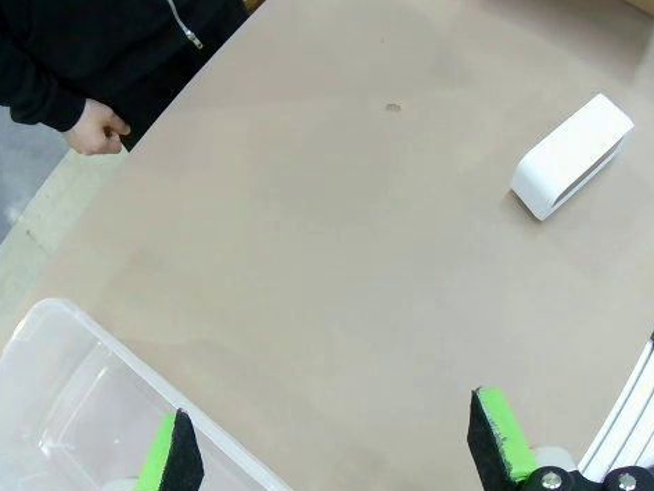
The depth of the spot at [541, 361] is 43.3 centimeters.
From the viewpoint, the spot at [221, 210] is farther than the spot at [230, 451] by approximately 15.6 centimeters.
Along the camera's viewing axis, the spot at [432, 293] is 46.9 centimeters out.
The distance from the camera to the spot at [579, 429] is 40.6 centimeters.
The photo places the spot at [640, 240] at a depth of 45.1 centimeters.
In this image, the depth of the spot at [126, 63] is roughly 63.1 centimeters.
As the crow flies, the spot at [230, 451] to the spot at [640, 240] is 44.6 centimeters.
